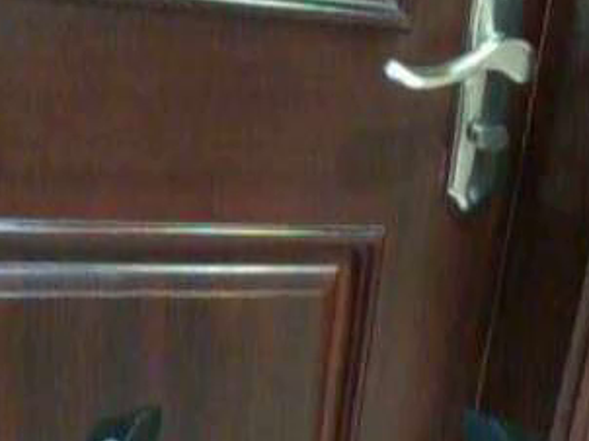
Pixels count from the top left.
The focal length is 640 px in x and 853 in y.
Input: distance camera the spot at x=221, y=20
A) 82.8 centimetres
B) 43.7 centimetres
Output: B) 43.7 centimetres
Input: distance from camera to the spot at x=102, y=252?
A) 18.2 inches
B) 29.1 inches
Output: A) 18.2 inches
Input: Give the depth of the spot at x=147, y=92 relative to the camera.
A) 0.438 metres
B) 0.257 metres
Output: A) 0.438 metres
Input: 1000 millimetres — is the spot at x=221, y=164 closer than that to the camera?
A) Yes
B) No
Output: A) Yes
